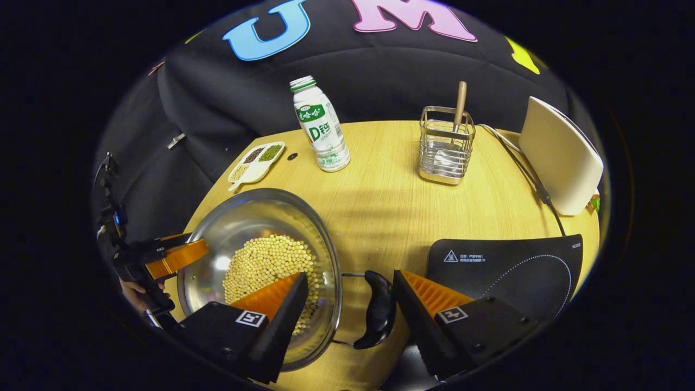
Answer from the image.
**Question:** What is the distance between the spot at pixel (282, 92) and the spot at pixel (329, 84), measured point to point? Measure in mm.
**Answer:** 169

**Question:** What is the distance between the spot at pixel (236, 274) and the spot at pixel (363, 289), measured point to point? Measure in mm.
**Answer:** 190

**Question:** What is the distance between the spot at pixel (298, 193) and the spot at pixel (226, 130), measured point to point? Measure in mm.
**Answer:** 574

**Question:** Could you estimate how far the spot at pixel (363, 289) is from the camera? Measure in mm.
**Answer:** 176

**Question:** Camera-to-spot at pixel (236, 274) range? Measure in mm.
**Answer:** 202

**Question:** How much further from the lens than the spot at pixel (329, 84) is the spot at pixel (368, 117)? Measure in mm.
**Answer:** 87

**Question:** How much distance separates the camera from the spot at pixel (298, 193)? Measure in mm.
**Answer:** 315

